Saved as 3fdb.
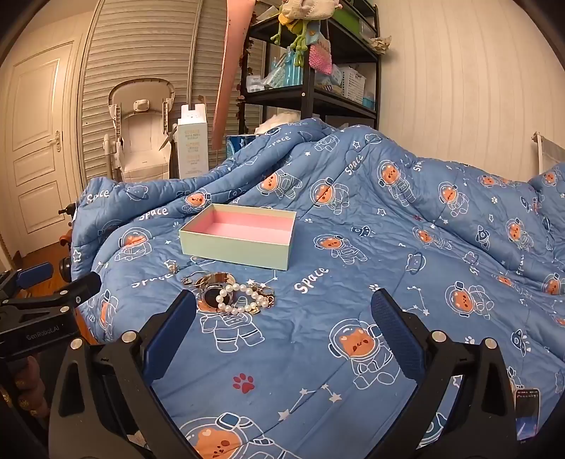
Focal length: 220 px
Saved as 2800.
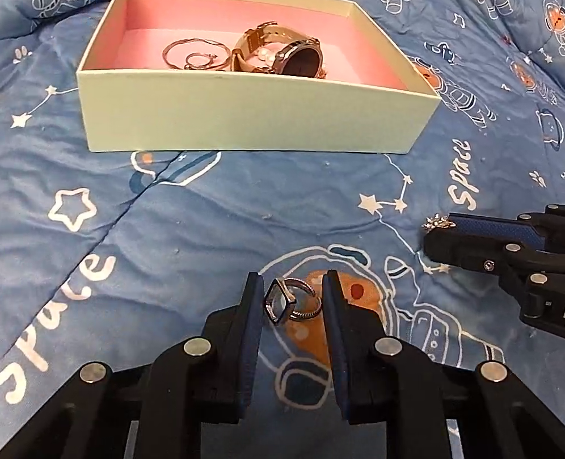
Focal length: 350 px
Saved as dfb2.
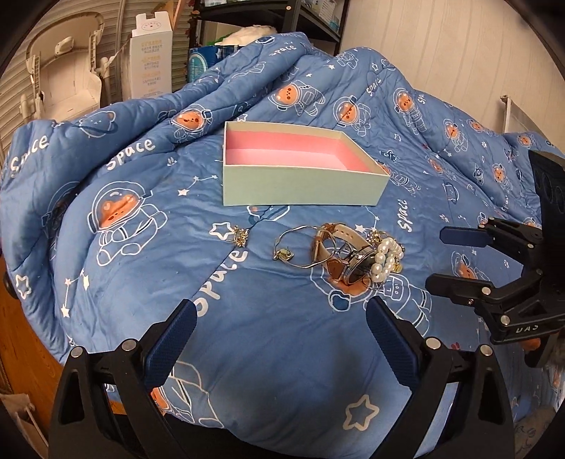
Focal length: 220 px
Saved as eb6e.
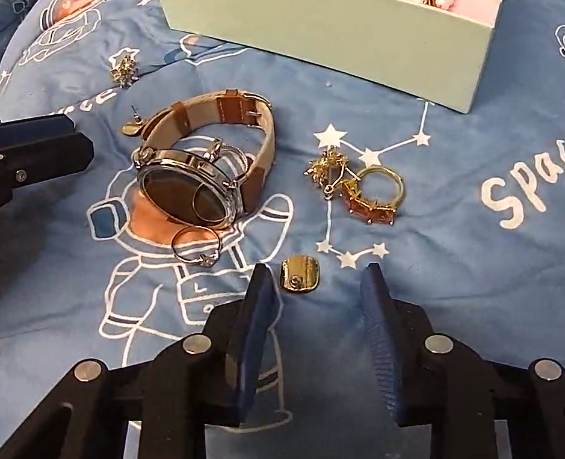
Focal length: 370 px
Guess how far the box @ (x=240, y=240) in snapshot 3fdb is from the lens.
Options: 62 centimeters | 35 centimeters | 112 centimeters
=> 35 centimeters
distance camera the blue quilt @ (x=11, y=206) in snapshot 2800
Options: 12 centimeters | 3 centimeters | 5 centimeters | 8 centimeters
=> 12 centimeters
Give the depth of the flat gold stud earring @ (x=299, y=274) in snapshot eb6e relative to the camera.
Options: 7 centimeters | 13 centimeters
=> 13 centimeters
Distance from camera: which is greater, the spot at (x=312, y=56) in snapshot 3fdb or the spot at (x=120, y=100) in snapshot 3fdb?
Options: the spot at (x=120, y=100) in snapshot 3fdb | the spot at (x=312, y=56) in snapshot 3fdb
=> the spot at (x=120, y=100) in snapshot 3fdb
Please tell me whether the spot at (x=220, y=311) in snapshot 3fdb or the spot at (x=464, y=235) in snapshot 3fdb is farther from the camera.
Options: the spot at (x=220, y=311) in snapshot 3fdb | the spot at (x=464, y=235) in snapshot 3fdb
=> the spot at (x=464, y=235) in snapshot 3fdb
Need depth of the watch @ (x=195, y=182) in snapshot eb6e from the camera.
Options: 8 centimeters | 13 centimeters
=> 13 centimeters
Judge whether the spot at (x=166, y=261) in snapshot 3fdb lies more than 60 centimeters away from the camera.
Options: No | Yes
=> No
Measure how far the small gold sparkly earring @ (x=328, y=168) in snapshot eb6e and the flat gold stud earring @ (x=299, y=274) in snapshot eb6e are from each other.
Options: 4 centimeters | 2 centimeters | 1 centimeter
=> 4 centimeters
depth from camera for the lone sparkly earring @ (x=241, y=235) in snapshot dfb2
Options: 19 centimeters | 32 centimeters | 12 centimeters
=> 19 centimeters
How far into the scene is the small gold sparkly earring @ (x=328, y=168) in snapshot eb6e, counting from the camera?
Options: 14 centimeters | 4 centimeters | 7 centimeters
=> 14 centimeters
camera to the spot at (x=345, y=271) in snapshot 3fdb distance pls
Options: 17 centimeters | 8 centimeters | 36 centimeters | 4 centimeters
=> 36 centimeters
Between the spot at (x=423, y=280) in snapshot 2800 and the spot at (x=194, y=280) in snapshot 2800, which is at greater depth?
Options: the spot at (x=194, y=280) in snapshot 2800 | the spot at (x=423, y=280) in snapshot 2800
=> the spot at (x=423, y=280) in snapshot 2800
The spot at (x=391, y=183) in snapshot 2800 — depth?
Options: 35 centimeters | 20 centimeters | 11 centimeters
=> 20 centimeters
